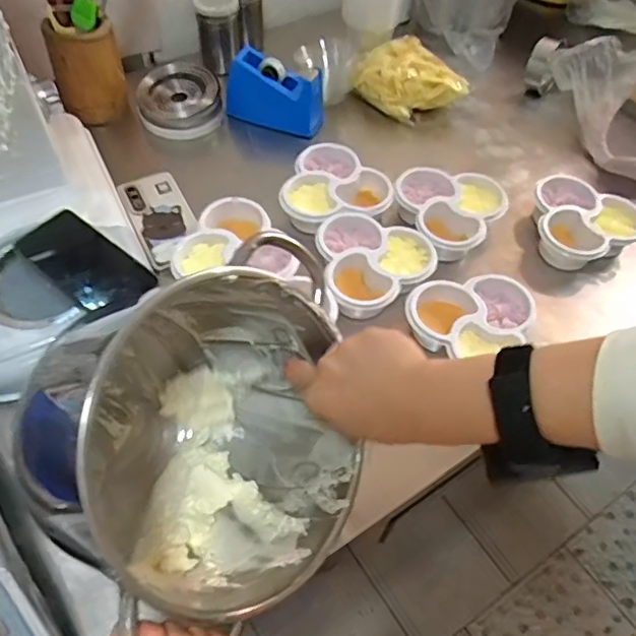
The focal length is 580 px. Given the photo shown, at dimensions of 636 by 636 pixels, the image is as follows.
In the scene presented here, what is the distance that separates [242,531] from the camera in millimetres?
496

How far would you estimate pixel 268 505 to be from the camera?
1.655 ft

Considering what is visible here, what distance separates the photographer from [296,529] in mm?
463

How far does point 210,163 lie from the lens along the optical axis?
34.30 inches

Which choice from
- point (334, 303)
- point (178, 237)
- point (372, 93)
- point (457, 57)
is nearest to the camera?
point (334, 303)

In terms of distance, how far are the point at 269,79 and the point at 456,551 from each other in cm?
103.2

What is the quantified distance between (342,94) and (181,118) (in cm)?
24.6

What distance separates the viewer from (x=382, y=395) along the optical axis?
1.275 feet

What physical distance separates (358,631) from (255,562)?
2.843 ft

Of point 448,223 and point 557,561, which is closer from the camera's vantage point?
point 448,223

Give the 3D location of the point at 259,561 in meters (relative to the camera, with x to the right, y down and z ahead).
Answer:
(-0.045, 0.188, 0.444)

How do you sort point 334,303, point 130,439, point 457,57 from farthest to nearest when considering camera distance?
point 457,57, point 334,303, point 130,439

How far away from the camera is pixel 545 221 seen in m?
0.718

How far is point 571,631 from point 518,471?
1.072 meters

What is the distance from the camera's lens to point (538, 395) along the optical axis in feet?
1.078

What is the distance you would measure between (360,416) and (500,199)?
1.473ft

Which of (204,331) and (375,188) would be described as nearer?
(204,331)

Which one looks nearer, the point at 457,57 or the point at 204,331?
the point at 204,331

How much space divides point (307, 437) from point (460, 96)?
60.6 centimetres

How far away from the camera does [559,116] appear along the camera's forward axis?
0.894 metres

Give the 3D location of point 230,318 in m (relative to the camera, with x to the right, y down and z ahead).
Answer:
(-0.079, 0.000, 0.516)

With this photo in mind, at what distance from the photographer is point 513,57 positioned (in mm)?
1162

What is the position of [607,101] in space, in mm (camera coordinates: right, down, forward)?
(417, -313, 833)
